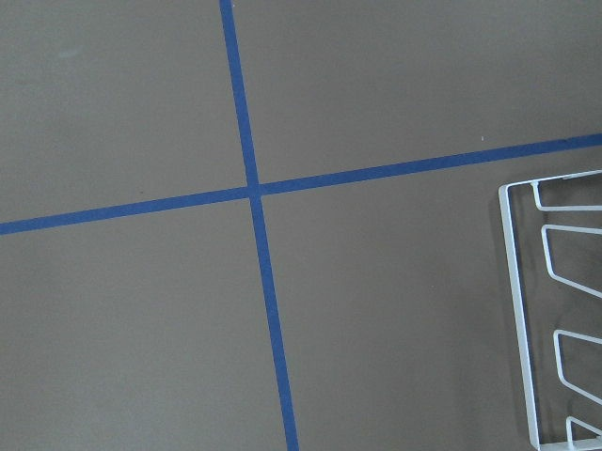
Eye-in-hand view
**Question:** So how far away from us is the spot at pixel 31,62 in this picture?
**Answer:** Somewhere near 15.2in.

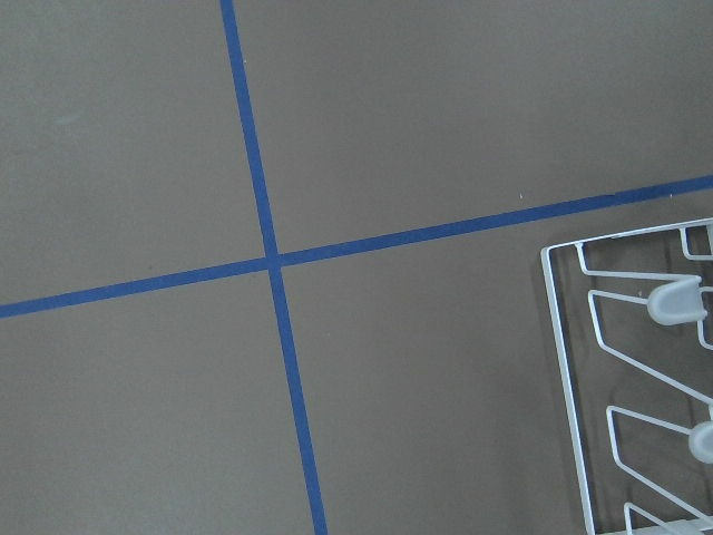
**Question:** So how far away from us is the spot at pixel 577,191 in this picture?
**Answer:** Somewhere near 15.8in.

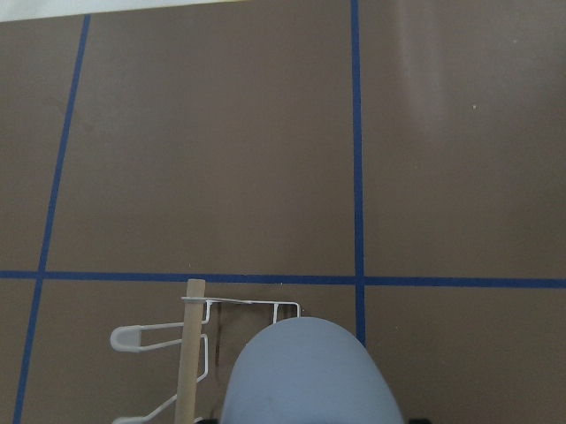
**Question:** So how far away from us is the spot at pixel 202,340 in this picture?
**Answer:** Somewhere near 18.7in.

